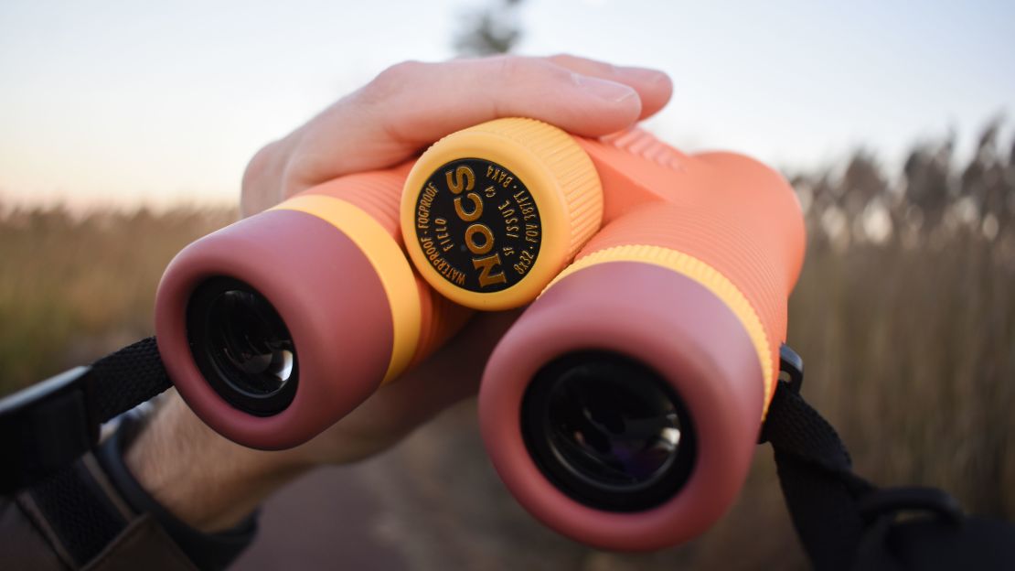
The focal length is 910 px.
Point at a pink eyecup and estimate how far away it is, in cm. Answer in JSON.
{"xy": [666, 348], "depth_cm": 12.7}
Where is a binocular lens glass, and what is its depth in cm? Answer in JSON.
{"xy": [609, 431], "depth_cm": 14.1}
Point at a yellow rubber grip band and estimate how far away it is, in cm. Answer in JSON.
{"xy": [700, 277], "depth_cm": 14.3}
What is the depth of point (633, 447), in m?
0.139
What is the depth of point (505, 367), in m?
0.134
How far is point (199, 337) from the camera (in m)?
0.163
